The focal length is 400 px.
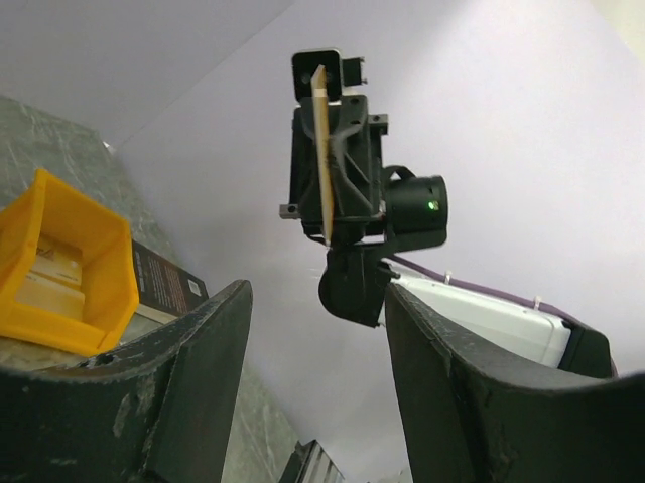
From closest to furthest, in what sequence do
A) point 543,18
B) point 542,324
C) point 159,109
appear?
point 542,324
point 543,18
point 159,109

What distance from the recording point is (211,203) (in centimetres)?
78.0

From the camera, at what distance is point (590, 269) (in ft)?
2.170

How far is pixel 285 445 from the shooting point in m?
0.656

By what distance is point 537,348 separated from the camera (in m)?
0.369

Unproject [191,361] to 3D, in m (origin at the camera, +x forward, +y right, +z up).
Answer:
(0.092, -0.030, -0.028)

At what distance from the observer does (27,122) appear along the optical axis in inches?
23.30

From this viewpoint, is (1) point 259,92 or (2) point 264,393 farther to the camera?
(1) point 259,92

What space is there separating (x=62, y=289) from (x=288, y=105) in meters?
0.503

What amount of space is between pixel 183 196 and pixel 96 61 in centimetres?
27.1

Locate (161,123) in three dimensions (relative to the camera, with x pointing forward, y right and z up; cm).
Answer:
(80.3, -32.7, 24.7)

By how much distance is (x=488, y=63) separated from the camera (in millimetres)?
693

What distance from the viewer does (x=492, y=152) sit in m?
0.690

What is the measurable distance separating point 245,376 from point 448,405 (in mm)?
642

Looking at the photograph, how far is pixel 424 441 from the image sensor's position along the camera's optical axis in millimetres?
105

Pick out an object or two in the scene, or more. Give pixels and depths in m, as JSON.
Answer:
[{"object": "dark book", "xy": [161, 284], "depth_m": 0.610}]

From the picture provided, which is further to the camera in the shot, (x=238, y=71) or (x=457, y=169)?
(x=238, y=71)

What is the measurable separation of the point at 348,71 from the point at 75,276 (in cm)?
38.5
